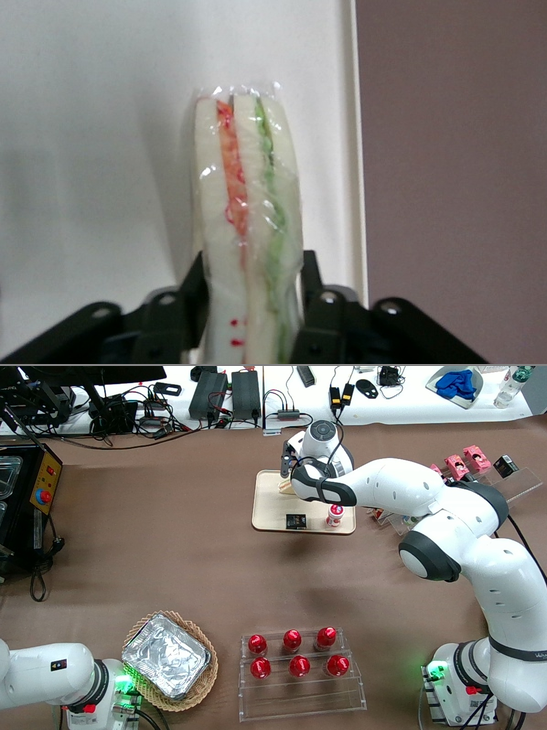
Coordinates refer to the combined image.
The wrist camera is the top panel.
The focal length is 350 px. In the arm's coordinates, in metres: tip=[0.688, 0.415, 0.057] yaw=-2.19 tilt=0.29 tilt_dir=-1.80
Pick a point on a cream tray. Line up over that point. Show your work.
Cream tray: pixel (95, 62)
Spot straight below the gripper: (259, 265)
Offset right in the picture ≈ -0.077 m
Offset up in the picture ≈ 0.100 m
Picture right, in the arm's axes = (cos(yaw), sin(yaw)) = (cos(-2.19), sin(-2.19)) = (-0.580, -0.814)
Picture up, in the arm's axes = (-sin(yaw), cos(yaw)) = (0.814, -0.580)
Move = offset right × picture right + offset up × picture up = -0.077 × (-0.580, -0.814) + 0.100 × (0.814, -0.580) = (0.126, 0.005) m
Target = tip + move = (0.688, 0.415) + (0.126, 0.005) = (0.814, 0.420) m
Length of the move = √(0.126² + 0.005²) = 0.126 m
Lined up before the move (within 0.02 m)? 0.126 ≥ 0.02, so no
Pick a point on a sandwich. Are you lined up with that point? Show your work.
Sandwich: pixel (246, 223)
Spot straight below the gripper: (259, 265)
Offset right in the picture ≈ -0.008 m
Offset up in the picture ≈ 0.023 m
Picture right, in the arm's axes = (cos(yaw), sin(yaw)) = (cos(-2.19), sin(-2.19)) = (-0.580, -0.814)
Picture up, in the arm's axes = (-sin(yaw), cos(yaw)) = (0.814, -0.580)
Move = offset right × picture right + offset up × picture up = -0.008 × (-0.580, -0.814) + 0.023 × (0.814, -0.580) = (0.023, -0.007) m
Target = tip + move = (0.688, 0.415) + (0.023, -0.007) = (0.711, 0.408) m
Length of the move = √(0.023² + (-0.007)²) = 0.024 m
Lined up (within 0.02 m)? 0.024 ≥ 0.02, so no
